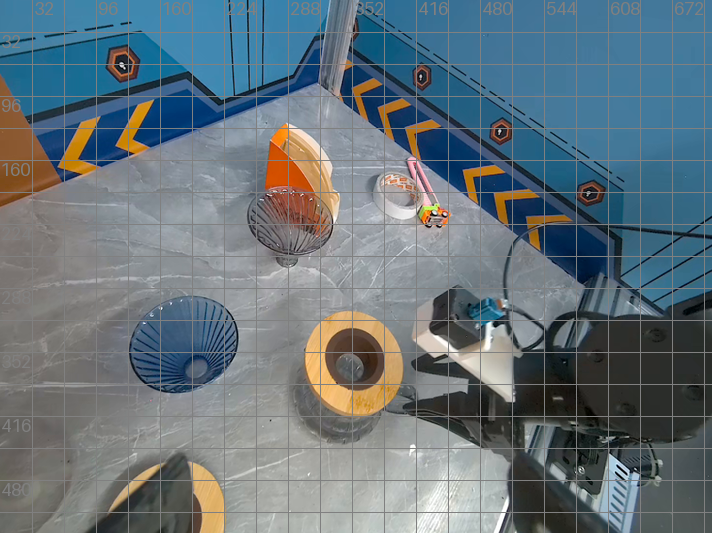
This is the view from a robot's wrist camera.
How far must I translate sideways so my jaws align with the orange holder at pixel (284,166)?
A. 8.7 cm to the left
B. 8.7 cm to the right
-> A
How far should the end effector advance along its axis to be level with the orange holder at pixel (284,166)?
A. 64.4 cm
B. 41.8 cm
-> B
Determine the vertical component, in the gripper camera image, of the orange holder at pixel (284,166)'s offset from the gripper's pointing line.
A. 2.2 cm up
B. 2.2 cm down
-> A
